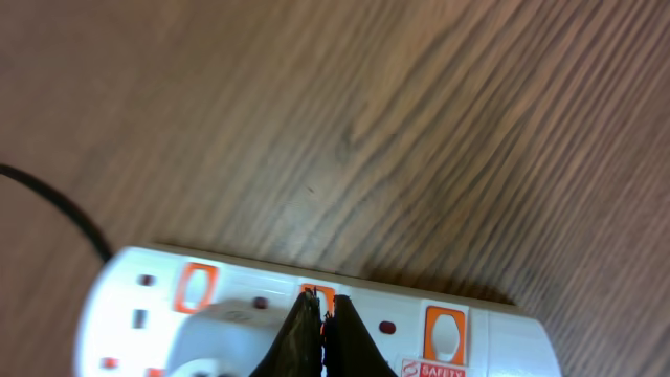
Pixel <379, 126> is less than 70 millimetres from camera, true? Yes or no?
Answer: no
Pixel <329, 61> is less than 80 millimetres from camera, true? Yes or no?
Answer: no
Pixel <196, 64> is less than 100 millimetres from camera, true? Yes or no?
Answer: no
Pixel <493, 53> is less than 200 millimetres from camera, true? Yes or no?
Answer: yes
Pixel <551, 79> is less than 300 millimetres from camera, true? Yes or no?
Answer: yes
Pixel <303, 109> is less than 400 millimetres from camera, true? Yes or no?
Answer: yes
